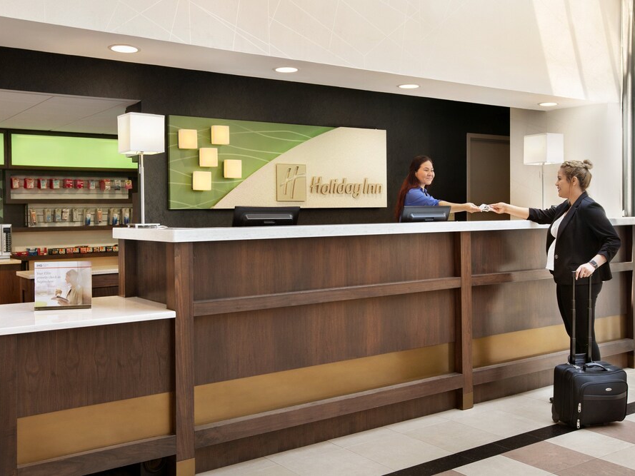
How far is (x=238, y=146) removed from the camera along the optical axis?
20.3 feet

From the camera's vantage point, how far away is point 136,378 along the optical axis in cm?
318

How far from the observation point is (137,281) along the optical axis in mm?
3859

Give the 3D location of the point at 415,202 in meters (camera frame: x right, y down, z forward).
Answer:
(0.79, -0.29, 5.13)

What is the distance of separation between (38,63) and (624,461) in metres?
5.02

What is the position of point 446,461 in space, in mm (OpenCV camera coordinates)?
(710, 1228, 3496)

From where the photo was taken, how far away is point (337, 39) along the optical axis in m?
4.73

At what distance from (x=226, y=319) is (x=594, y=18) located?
190 inches

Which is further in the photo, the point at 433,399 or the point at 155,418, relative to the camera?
the point at 433,399

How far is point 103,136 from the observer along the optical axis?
8222 millimetres

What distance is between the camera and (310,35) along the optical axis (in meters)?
4.59

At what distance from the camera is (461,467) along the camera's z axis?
3400 mm

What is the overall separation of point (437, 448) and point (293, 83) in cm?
415

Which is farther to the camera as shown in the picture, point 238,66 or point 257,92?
point 257,92

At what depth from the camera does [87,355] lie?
3.04m

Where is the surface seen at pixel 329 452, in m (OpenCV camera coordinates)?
(0.07, 1.24, 3.67)

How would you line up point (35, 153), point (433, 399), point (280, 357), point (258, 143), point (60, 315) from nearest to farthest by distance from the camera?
point (60, 315), point (280, 357), point (433, 399), point (258, 143), point (35, 153)

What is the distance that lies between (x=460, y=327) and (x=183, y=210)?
2847 millimetres

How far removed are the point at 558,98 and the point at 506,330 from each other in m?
2.67

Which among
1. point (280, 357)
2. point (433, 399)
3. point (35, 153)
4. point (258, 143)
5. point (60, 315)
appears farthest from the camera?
point (35, 153)

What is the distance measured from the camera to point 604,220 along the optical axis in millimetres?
4276

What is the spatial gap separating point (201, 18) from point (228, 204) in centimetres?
228

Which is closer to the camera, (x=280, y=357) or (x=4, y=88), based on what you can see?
(x=280, y=357)
